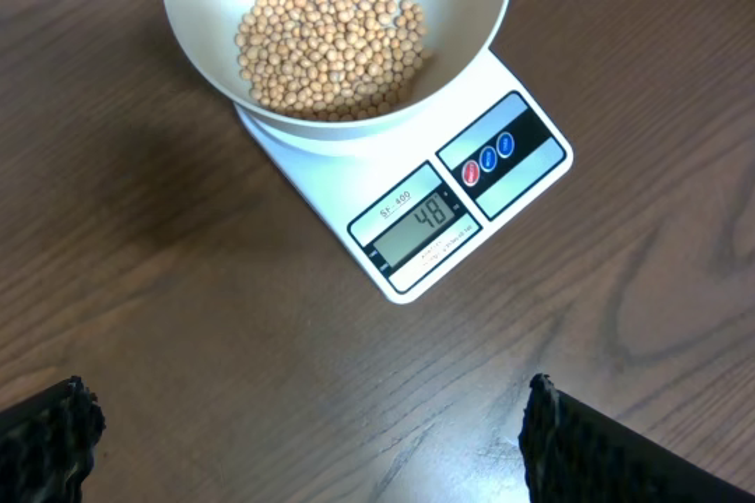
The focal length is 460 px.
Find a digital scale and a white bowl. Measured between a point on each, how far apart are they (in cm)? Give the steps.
Digital scale: pixel (414, 189), depth ≈ 28.6 cm
White bowl: pixel (213, 25), depth ≈ 26.0 cm
Gap in the image plane ≈ 15.1 cm
Depth gap = 28.6 − 26.0 = 2.6 cm
Straight-line distance = √(gap in the image plane² + depth gap²) = √(15.1² + 2.6²) = 15.3 cm
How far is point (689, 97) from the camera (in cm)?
31.2
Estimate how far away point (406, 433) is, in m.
0.287
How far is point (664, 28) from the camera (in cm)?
31.9
